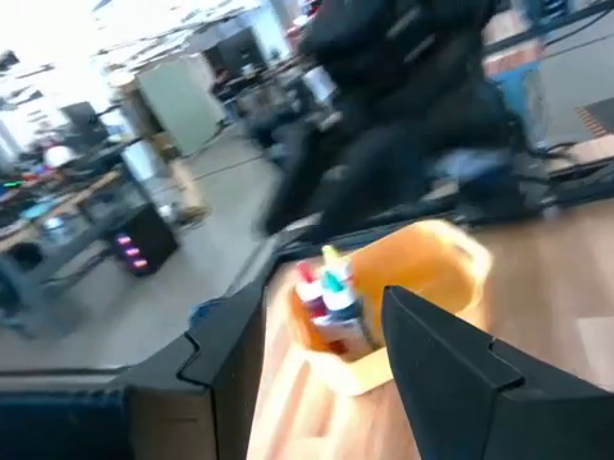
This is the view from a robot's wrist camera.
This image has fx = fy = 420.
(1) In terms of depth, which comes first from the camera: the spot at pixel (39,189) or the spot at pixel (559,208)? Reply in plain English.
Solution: The spot at pixel (559,208) is closer to the camera.
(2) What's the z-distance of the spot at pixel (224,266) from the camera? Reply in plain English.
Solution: Roughly 2980 millimetres from the viewpoint.
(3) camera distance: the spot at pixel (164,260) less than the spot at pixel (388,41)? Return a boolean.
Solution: False
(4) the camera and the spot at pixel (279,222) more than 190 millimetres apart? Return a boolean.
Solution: True
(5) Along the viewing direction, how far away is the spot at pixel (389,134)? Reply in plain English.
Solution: About 225 millimetres.
